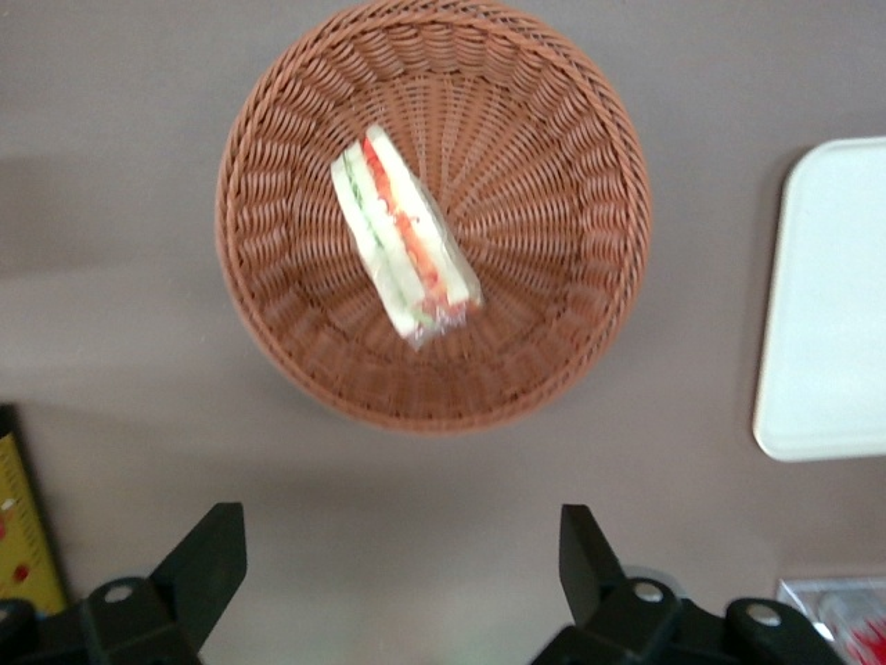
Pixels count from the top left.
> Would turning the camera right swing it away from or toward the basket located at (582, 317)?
Toward.
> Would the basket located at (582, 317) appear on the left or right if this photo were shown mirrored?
Left.
